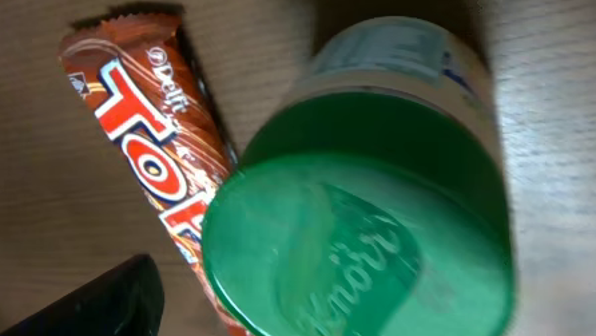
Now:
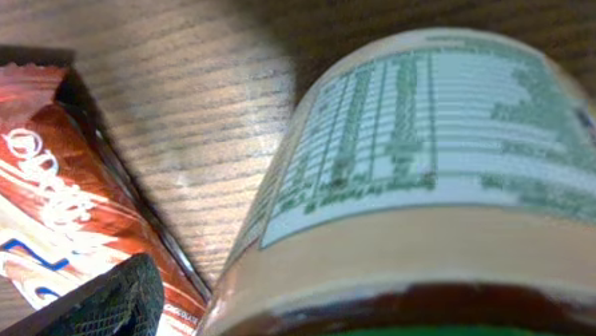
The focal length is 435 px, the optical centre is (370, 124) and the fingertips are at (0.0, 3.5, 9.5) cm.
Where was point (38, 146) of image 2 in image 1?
[164, 59]
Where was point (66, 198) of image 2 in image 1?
[174, 95]
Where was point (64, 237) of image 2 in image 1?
[170, 122]
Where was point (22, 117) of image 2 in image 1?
[158, 41]
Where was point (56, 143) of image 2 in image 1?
[174, 60]
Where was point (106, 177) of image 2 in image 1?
[197, 88]
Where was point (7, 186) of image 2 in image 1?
[143, 83]
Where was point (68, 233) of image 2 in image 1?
[173, 119]
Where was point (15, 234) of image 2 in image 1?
[141, 118]
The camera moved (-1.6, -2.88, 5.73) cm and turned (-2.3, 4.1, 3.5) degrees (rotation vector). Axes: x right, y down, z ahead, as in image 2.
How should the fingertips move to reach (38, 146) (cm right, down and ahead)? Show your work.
Match in image 1: (164, 59)
Lens distortion: small
Without the rotation = (164, 59) rotated by (2.3, -4.1, -3.5) degrees = (119, 52)
Disparity in y = 52 - 146 = -94 px
Pixels from centre = 52 - 124 = -72 px
Depth = (focal length · move down - pixels from centre · move ahead) / disparity = (435 · (-2.88) - (-72) · 5.73) / (-94) = (-1252.8 - (-412.56)) / (-94) = -840.24 / (-94) = 8.9 cm
Right of the camera = (x - centre x) · depth / focal length = (38 - 370) · 8.9 / 435 = -6.8 cm
Down from the camera = (y - centre y) · depth / focal length = (146 - 124) · 8.9 / 435 = 0.5 cm
From the fingertips = (right, down, depth) - fingertips = (-6.8, 0.5, 8.9) - (0.0, 3.5, 9.5) = (-6.8, -3.0, -0.6) cm
If I closed now, would that point be between the fingertips? no
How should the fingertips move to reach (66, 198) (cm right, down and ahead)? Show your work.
Match in image 1: (174, 95)
Lens distortion: small
Without the rotation = (174, 95) rotated by (2.3, -4.1, -3.5) degrees = (133, 90)
Disparity in y = 90 - 198 = -108 px
Pixels from centre = 90 - 124 = -34 px
Depth = (focal length · move down - pixels from centre · move ahead) / disparity = (435 · (-2.88) - (-34) · 5.73) / (-108) = (-1252.8 - (-194.82)) / (-108) = -1057.98 / (-108) = 9.8 cm
Right of the camera = (x - centre x) · depth / focal length = (66 - 370) · 9.8 / 435 = -6.8 cm
Down from the camera = (y - centre y) · depth / focal length = (198 - 124) · 9.8 / 435 = 1.7 cm
From the fingertips = (right, down, depth) - fingertips = (-6.8, 1.7, 9.8) - (0.0, 3.5, 9.5) = (-6.8, -1.8, 0.3) cm
If I closed now, would that point be between the fingertips? no
